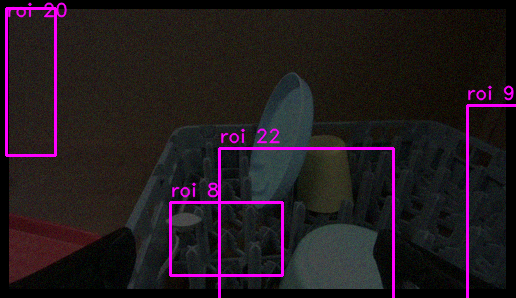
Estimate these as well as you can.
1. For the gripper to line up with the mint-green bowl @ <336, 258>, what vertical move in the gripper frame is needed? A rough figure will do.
Roughly 4 inches down.
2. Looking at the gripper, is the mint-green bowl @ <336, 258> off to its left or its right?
Going by the photo, right.
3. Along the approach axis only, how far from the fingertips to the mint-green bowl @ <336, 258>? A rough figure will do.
Still 3 inches.
